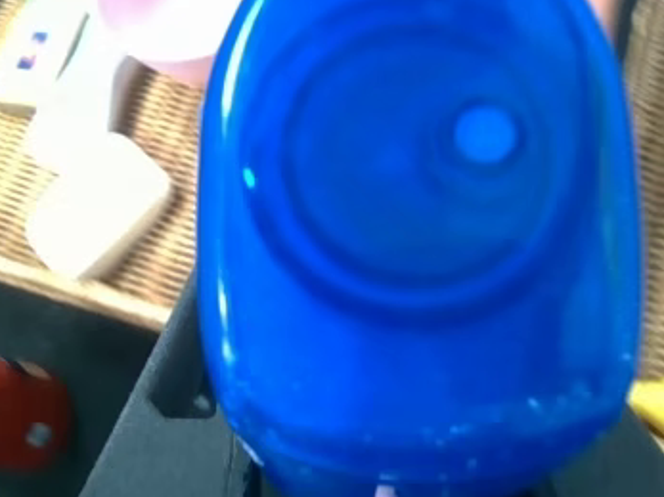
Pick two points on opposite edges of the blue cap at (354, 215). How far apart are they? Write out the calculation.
True span ≈ 4.5 cm
Endpoints: (199, 218), (635, 210)
Span in pixels = √((635 - 199)² + (218 - 210)²) = 436 px
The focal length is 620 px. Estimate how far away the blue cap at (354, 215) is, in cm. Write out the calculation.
Distance = focal length · true span / span in pixels = 620 · 4.5 / 436 = 6.4 cm
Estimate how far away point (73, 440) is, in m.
0.351
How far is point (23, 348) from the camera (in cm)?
38.4
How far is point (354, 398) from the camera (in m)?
0.060
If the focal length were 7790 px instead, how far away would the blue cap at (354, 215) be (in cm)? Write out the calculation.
Distance = focal length · true span / span in pixels = 7790 · 4.5 / 436 = 80.4 cm
